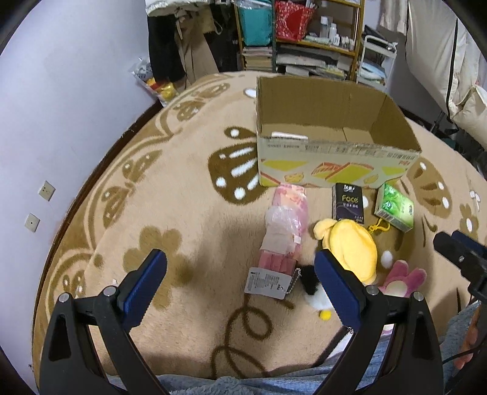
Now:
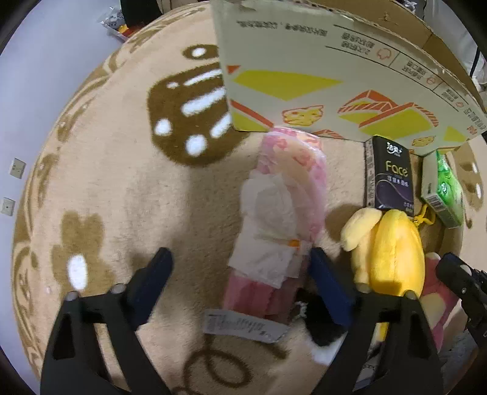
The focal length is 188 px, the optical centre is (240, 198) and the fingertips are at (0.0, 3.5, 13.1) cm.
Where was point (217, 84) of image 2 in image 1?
[249, 158]
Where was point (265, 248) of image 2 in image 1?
[278, 238]
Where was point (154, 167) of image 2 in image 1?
[216, 204]
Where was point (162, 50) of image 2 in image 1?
[209, 127]
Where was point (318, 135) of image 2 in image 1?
[304, 186]
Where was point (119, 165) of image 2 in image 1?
[190, 201]
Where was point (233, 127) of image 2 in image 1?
[259, 184]
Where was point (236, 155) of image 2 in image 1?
[262, 198]
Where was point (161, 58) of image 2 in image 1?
[209, 133]
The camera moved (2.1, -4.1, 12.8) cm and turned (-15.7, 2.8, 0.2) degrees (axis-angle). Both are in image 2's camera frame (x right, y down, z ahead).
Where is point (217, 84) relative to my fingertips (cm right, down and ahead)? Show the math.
Same point in image 1: (249, 158)
Lens distortion: too large to triangulate
Estimated depth: about 15.2 cm
Right of the camera: about -2.2 cm
Down from the camera: about -10.6 cm
From the fingertips = (right, down, depth) - fingertips = (-2.2, -10.6, 15.2) - (0.0, 3.5, 13.1) = (-2.2, -14.1, 2.1) cm
Between the fingers? no
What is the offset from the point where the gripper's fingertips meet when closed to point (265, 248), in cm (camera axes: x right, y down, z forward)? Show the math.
Same point in image 1: (278, 238)
Lens distortion: small
Without the rotation = (278, 238) rotated by (15.7, -2.8, -0.2) degrees = (268, 186)
Disparity in y = 186 - 248 = -62 px
Pixels from centre = 186 - 198 = -12 px
Depth = (focal length * move down - pixels from centre * move ahead) / disparity = (188 * (-4.1) - (-12) * 12.8) / (-62) = (-770.8 - (-153.6)) / (-62) = -617.2 / (-62) = 10.0 cm
Right of the camera = (x - centre x) * depth / focal length = (265 - 240) * 10.0 / 188 = 1.3 cm
Down from the camera = (y - centre y) * depth / focal length = (248 - 198) * 10.0 / 188 = 2.7 cm
From the fingertips = (right, down, depth) - fingertips = (1.3, 2.7, 10.0) - (0.0, 3.5, 13.1) = (1.3, -0.8, -3.1) cm
Between the fingers? maybe
